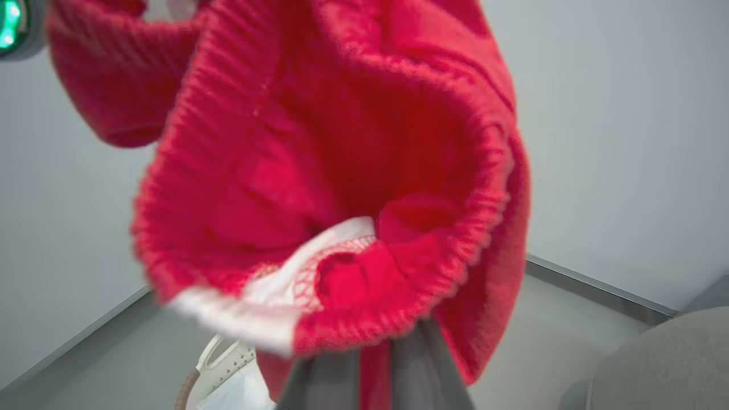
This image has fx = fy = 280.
Question: Please report the distance between the lens and point column 621, row 162.
A: 95.2 cm
B: 43.6 cm
C: 208.3 cm
Answer: B

Question: Report the point-to-point distance between point column 54, row 262 and the basket at column 218, row 364.
A: 14.8 cm
B: 29.0 cm
Answer: B

Question: Can you tell if point column 652, row 279 is more than 80 cm away from the camera?
A: No
B: Yes
Answer: A

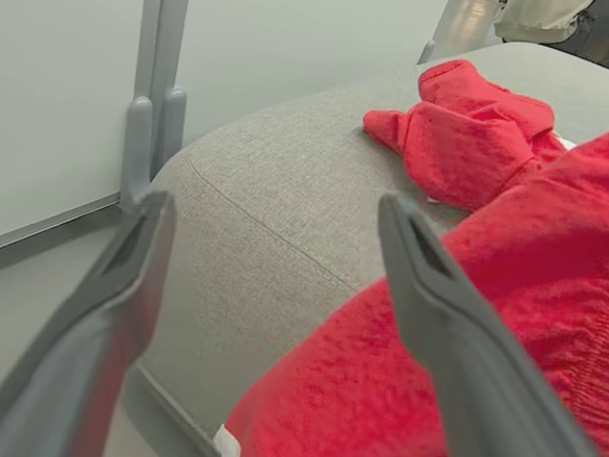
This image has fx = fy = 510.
Question: Please report the distance between the lens and the large light grey fabric sofa at column 281, row 179.
A: 19.1 cm
B: 41.1 cm
Answer: B

Question: Report the point-to-point distance between point column 280, row 451 and the large light grey fabric sofa at column 281, row 179.
A: 2.9 cm
B: 5.8 cm
C: 22.5 cm
D: 11.4 cm
Answer: C

Question: Can you tell if point column 349, row 216 is more than 74 cm away from the camera?
A: Yes
B: No
Answer: B

